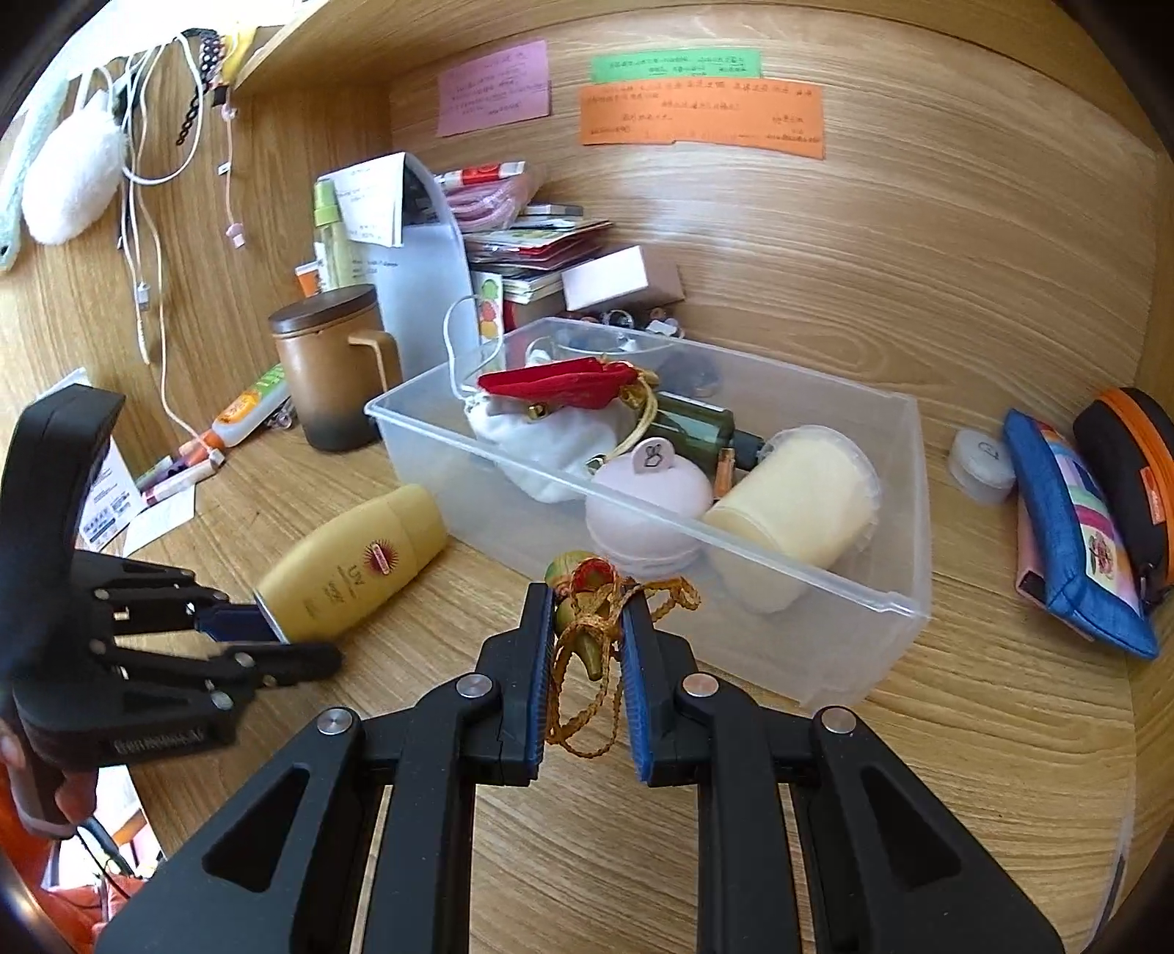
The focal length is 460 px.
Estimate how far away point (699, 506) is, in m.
0.200
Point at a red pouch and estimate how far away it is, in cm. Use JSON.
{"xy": [558, 386], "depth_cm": 23.1}
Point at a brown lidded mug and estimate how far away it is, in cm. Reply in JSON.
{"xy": [331, 368], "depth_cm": 27.7}
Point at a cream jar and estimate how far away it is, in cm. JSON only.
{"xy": [800, 507], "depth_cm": 16.5}
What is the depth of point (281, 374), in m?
0.369
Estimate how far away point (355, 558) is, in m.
0.186
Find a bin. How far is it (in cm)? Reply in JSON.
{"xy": [808, 588], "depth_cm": 11.6}
